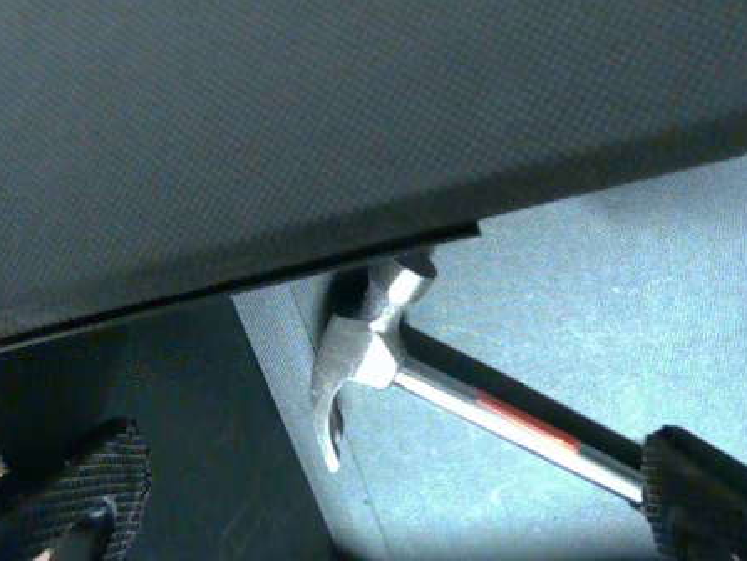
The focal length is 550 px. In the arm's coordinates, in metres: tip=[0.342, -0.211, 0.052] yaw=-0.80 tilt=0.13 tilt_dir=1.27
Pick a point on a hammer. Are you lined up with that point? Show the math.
Hammer: pixel (362, 357)
Where the gripper would land: (407, 314)
Error right in the picture ≈ -0.012 m
Error up in the picture ≈ -0.014 m
Picture right, in the arm's axes = (cos(yaw), sin(yaw)) = (cos(-0.80), sin(-0.80)) = (0.697, -0.717)
Picture up, in the arm's axes = (-sin(yaw), cos(yaw)) = (0.717, 0.697)
Move = error right × picture right + error up × picture up = -0.012 × (0.697, -0.717) + (-0.014) × (0.717, 0.697) = (-0.018, -0.001) m
Goal = tip + move = (0.342, -0.211) + (-0.018, -0.001) = (0.324, -0.212) m
Distance to move = √((-0.018)² + (-0.001)²) = 0.018 m
Lined up (within 0.02 m)? 0.018 < 0.02, so yes
